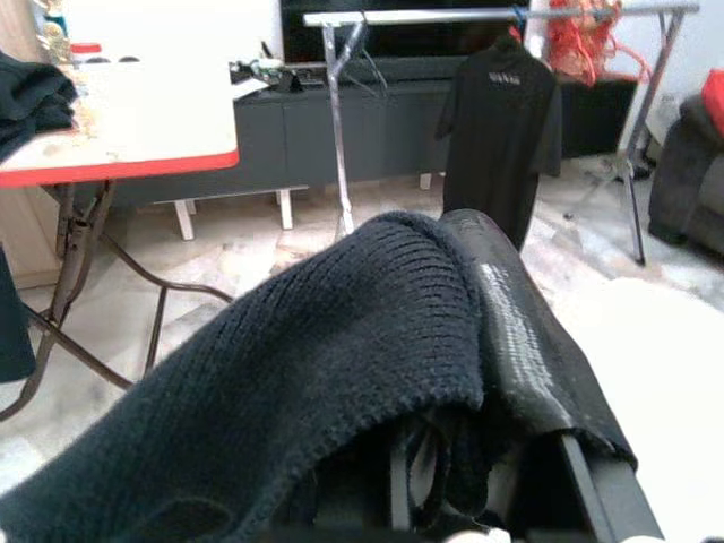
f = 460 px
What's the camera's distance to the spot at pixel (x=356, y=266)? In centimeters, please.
6.0 centimeters.
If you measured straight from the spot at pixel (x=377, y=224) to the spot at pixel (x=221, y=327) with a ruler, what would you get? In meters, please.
0.026 meters.
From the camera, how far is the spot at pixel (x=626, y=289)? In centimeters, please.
141.9 centimeters.
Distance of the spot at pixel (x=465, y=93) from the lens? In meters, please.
1.308 meters.
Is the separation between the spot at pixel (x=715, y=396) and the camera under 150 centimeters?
Yes.
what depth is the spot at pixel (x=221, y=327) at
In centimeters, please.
6.1 centimeters.
